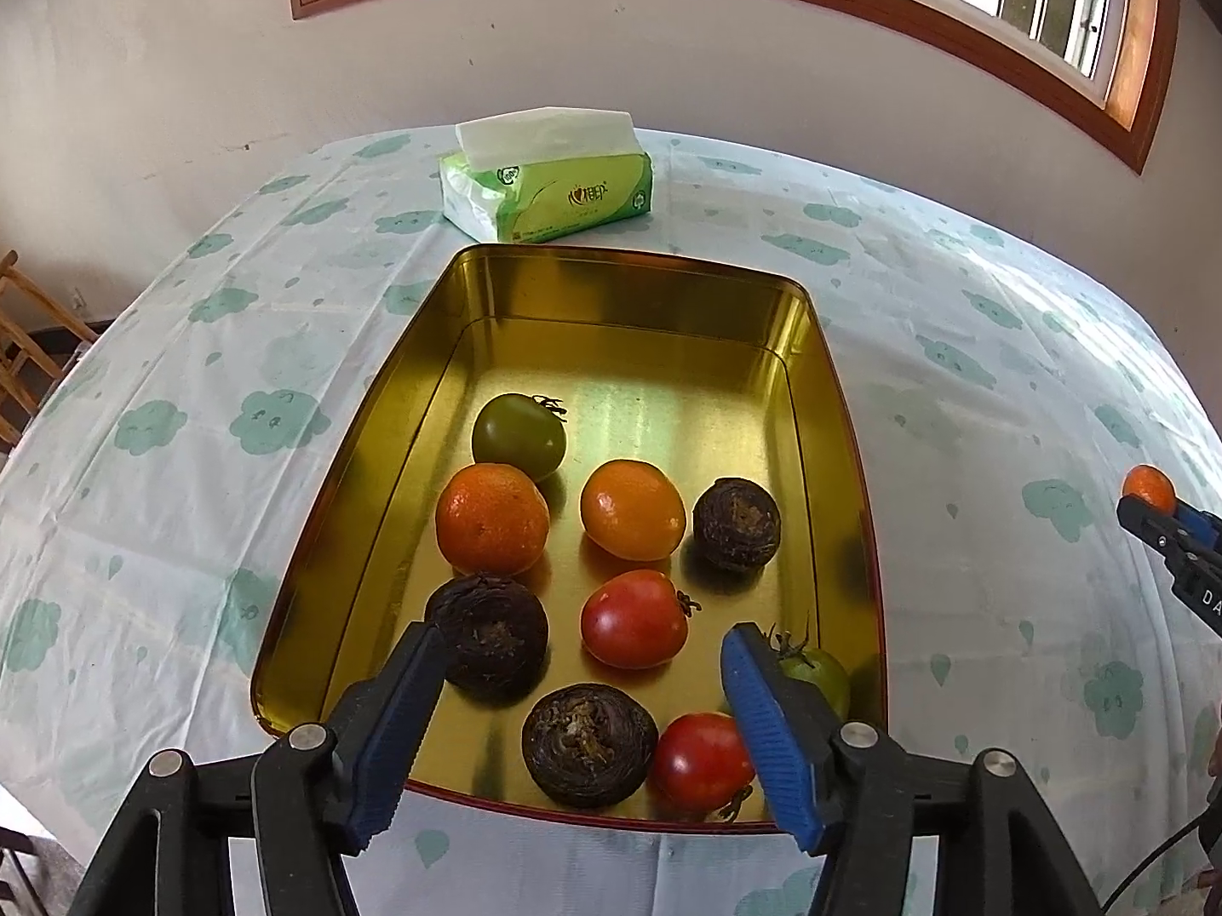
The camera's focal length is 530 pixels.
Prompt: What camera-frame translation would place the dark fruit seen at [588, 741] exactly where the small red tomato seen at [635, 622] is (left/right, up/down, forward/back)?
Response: 1.5 cm right, 3.0 cm up, 2.2 cm forward

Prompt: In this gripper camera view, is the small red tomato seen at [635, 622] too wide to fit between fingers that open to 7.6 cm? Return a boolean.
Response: False

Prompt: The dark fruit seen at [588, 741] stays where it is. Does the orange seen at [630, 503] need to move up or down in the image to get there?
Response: Down

